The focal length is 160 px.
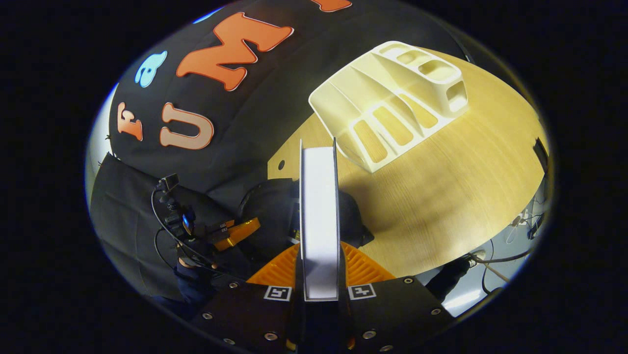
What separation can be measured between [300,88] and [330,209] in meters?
0.593

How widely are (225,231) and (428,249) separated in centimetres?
39.7

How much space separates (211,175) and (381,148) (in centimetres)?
94.2

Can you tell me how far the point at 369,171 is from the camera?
37.1 centimetres

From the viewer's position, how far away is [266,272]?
89 millimetres

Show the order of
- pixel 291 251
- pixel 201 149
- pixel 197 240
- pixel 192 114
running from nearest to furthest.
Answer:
pixel 291 251
pixel 197 240
pixel 192 114
pixel 201 149

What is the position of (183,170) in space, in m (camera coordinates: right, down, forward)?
(-0.780, -0.075, 0.703)

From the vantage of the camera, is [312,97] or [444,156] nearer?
[444,156]

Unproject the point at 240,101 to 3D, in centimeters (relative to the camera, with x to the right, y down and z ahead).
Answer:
(-29.1, -35.5, 49.4)

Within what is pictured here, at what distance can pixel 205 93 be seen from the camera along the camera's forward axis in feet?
1.294

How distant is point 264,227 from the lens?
1.071ft

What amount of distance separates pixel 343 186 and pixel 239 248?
319 millimetres

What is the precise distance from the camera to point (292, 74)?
45.3 cm

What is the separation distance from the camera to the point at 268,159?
2.887 ft

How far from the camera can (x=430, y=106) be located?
264 millimetres

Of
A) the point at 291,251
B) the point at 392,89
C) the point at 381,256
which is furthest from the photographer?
the point at 392,89

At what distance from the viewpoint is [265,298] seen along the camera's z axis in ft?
0.182

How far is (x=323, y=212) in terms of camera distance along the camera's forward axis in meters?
0.130

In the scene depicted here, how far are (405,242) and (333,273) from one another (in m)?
0.229

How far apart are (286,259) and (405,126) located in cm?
39.7

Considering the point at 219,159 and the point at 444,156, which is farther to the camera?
the point at 219,159

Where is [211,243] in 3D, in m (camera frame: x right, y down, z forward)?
(-0.202, 0.136, 0.239)

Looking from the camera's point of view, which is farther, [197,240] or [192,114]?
[192,114]
